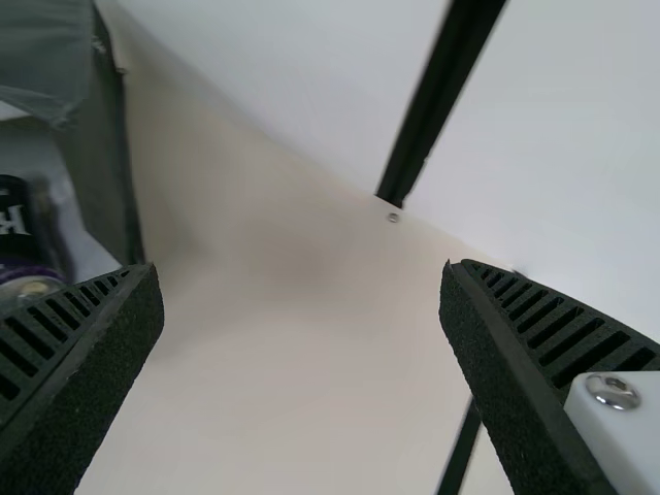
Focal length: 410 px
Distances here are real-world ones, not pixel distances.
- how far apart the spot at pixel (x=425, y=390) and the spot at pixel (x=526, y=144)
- 25.4cm
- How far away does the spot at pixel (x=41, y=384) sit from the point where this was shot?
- 6.8cm
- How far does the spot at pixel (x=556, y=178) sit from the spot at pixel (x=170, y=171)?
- 42.5cm
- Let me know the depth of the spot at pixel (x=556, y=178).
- 38.2cm
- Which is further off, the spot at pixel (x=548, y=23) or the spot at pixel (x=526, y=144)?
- The spot at pixel (x=526, y=144)
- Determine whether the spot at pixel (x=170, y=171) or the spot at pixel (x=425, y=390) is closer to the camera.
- The spot at pixel (x=425, y=390)
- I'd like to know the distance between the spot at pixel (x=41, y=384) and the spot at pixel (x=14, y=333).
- 1.7cm
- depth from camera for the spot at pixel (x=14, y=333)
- 7.7cm
